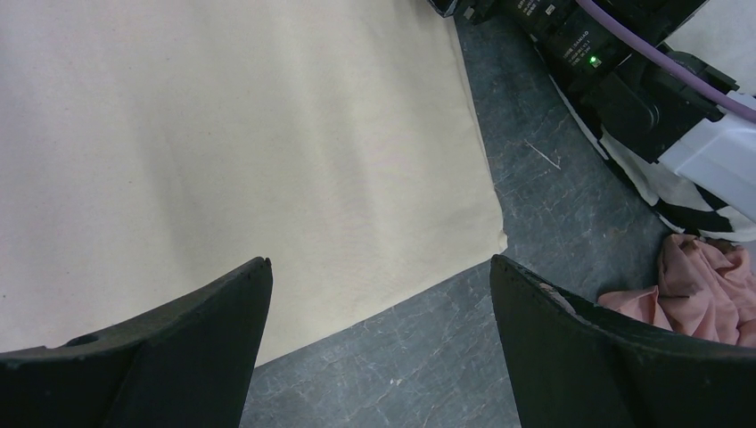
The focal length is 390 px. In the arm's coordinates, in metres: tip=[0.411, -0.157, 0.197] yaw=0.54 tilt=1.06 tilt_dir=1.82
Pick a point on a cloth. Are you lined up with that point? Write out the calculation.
Cloth: at (234, 129)
Going straight down, the gripper lands at: (276, 259)
Error right in the picture ~ -0.036 m
Error up in the picture ~ 0.101 m
Picture right, in the arm's axes = (cos(yaw), sin(yaw)) = (cos(0.54), sin(0.54)) = (0.858, 0.514)
Picture up, in the arm's axes = (-sin(yaw), cos(yaw)) = (-0.514, 0.858)
Move = error right * picture right + error up * picture up = -0.036 * (0.858, 0.514) + 0.101 * (-0.514, 0.858) = (-0.083, 0.068) m
Goal = tip + move = (0.411, -0.157) + (-0.083, 0.068) = (0.328, -0.089) m
Distance to move = sqrt((-0.083)**2 + 0.068**2) = 0.107 m
Lined up (within 0.02 m)? 0.107 >= 0.02, so no
